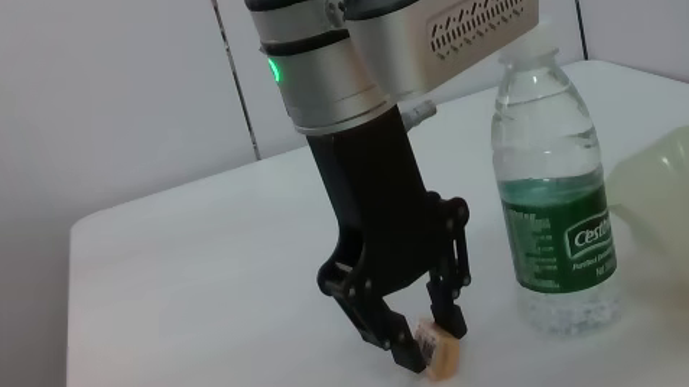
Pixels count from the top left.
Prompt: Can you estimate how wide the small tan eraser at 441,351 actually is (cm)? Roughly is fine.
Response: 2

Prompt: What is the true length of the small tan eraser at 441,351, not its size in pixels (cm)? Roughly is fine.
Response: 3

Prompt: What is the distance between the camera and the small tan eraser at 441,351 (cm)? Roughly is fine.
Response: 48

